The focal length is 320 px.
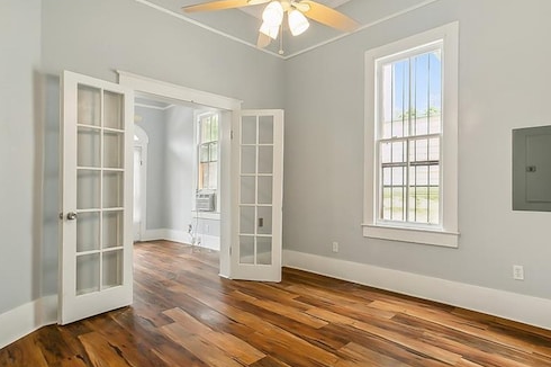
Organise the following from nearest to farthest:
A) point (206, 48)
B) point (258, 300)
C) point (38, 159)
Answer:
point (38, 159)
point (258, 300)
point (206, 48)

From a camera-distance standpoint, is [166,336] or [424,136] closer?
[166,336]

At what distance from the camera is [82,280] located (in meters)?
2.97

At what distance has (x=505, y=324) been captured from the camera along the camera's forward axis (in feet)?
8.81

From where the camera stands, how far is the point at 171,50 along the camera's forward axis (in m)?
3.68

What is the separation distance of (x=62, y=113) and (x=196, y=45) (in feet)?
5.87

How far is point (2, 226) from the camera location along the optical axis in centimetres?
240

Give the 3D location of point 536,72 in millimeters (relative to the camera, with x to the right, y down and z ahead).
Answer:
(2207, -932, 2707)

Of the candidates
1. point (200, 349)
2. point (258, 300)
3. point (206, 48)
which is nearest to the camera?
point (200, 349)

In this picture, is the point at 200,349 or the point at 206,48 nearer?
the point at 200,349

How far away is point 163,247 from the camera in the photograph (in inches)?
249

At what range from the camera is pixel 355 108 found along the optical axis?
4.02 metres

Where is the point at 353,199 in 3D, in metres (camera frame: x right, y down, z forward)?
(0.99, 0.21, 4.03)

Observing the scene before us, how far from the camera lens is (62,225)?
2707mm

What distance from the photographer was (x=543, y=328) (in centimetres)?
259

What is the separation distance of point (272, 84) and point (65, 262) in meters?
3.43

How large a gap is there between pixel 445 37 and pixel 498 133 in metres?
1.10

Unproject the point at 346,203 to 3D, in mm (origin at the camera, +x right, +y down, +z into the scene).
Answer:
(920, 256, 4106)

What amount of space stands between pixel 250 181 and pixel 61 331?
2499 millimetres

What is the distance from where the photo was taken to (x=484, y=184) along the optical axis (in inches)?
117

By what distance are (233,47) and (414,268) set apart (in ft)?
11.5

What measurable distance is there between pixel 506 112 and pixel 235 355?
3.05 meters

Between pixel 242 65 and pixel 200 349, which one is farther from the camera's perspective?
pixel 242 65
